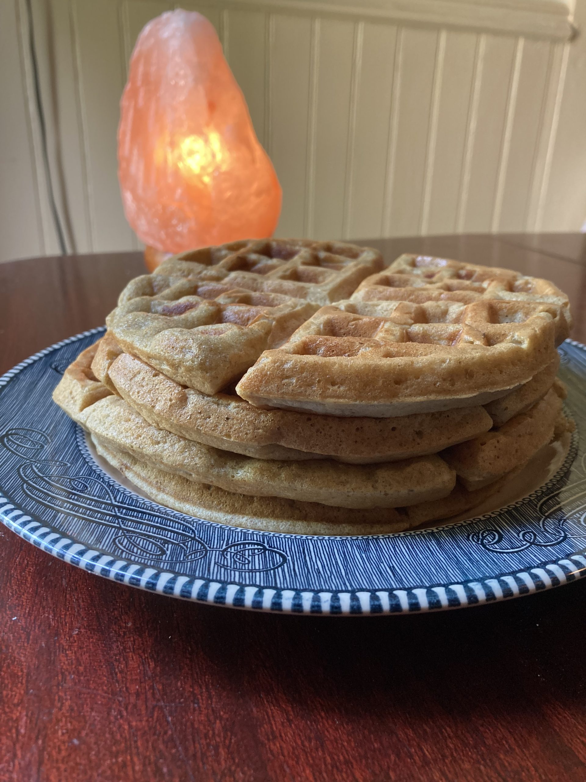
the round waffle at (303, 474) longest visible dimension = 16.8 centimetres
the round waffle at (303, 474) z-depth = 29.2 centimetres
distance from the round waffle at (303, 474) to the waffle at (280, 507) = 1.7 centimetres
